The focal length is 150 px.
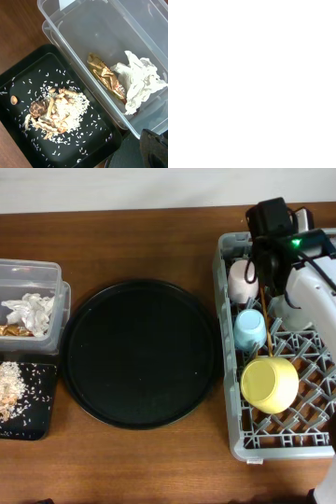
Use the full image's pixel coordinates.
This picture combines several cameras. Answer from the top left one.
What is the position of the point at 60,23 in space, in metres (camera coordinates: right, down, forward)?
(-0.059, -0.147, 0.364)

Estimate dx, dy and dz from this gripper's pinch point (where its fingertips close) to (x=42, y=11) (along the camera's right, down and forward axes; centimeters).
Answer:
(-6.2, -16.3, 16.8)

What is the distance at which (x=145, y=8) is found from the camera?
320 mm

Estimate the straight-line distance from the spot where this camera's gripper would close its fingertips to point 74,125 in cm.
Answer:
26.2

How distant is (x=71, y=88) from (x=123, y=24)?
7.86 inches

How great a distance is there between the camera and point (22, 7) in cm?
36.1

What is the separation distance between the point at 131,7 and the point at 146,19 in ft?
0.154

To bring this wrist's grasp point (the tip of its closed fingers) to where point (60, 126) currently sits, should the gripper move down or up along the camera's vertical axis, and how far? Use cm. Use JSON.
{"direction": "down", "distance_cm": 6.2}

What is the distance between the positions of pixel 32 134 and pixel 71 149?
3.78 inches

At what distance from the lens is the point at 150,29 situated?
35.3cm

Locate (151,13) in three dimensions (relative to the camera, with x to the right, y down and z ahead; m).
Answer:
(0.133, -0.140, 0.316)

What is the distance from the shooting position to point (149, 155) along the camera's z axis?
0.294ft

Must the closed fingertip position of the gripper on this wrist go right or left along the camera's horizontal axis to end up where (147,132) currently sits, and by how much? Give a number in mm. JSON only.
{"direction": "right", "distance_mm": 48}

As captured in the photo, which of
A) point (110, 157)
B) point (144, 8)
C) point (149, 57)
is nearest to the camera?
point (144, 8)

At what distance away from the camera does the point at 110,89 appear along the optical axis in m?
0.338

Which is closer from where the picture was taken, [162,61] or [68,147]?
[68,147]

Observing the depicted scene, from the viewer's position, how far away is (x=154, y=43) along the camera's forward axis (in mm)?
376

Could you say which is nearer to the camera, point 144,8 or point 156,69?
point 144,8

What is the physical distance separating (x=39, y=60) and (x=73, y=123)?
0.557 feet

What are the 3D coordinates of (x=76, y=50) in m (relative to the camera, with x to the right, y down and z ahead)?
(-0.019, -0.080, 0.363)

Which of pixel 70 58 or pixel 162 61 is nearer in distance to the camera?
pixel 70 58

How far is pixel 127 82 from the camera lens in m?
0.328

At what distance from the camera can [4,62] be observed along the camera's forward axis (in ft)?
1.136

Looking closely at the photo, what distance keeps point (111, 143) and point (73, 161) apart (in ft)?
0.311

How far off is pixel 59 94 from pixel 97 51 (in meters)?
0.135

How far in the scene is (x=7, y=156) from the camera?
1.086 ft

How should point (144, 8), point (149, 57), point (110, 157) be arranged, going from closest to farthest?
point (144, 8), point (110, 157), point (149, 57)
